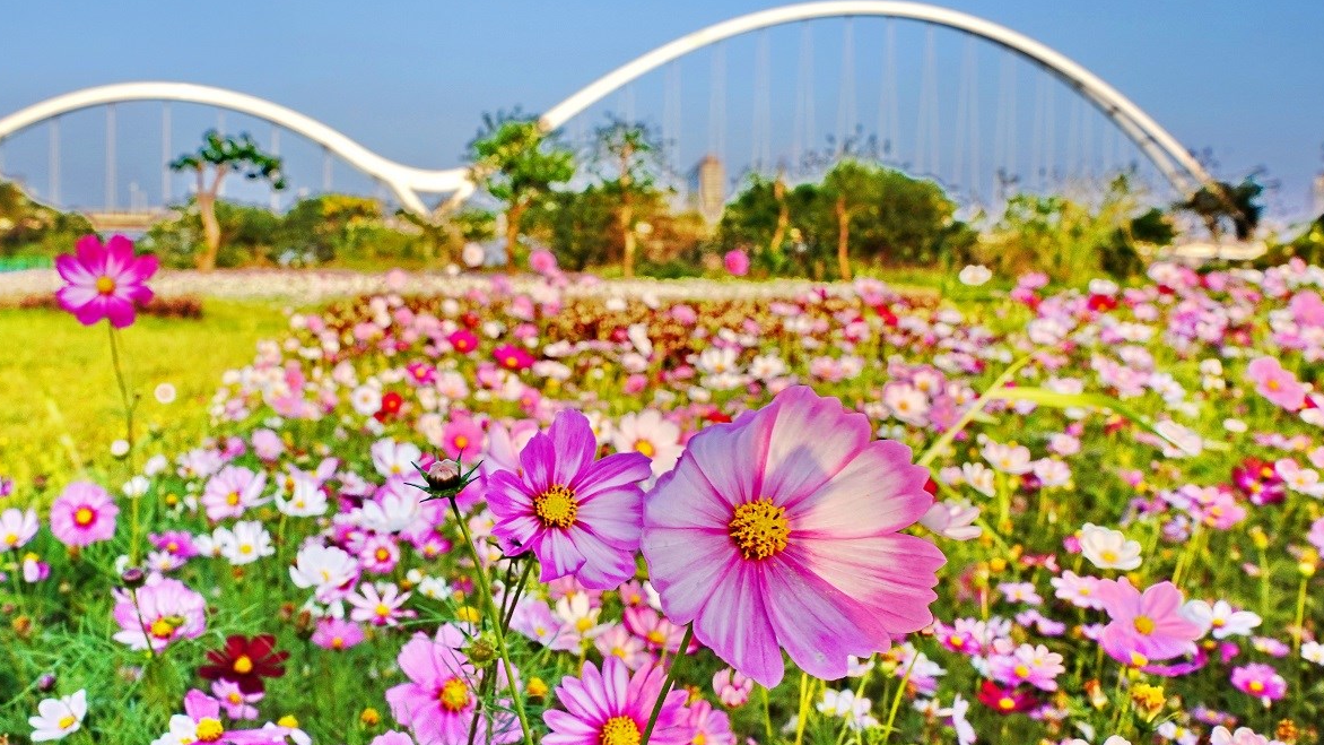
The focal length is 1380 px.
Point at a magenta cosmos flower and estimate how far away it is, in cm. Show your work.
Location: (793, 538)
Endpoints: (649, 511), (939, 565)
Size in the image = √((939 - 649)² + (565 - 511)²) = 295 px
True size ≈ 9.0 cm
Distance = focal length · true size / size in the image = 1380 · 9.0 / 295 = 42.1 cm
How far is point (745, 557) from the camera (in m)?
0.424
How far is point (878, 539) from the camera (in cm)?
42.1
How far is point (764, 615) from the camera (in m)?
0.420
